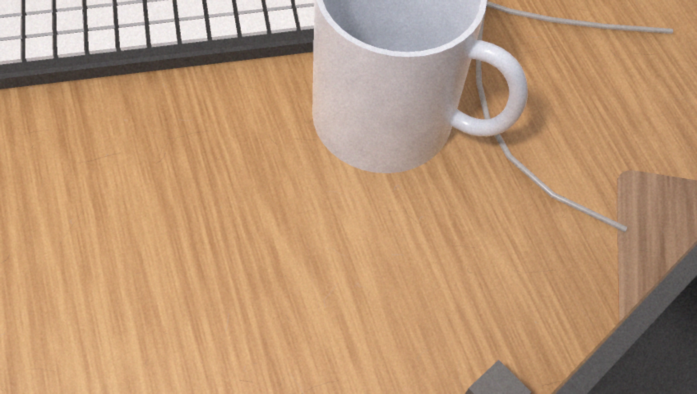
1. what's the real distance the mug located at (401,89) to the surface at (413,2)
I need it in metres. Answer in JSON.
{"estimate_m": 0.087}
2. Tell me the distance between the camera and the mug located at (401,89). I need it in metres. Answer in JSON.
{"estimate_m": 0.414}
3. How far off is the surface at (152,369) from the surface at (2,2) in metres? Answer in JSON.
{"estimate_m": 0.264}
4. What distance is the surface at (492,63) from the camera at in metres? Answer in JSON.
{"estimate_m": 0.417}
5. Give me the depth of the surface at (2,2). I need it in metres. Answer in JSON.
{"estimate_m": 0.515}
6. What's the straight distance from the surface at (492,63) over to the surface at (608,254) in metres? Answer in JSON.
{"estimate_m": 0.137}
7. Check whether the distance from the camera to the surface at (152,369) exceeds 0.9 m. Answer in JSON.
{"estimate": false}
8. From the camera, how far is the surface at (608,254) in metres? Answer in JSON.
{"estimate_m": 0.467}
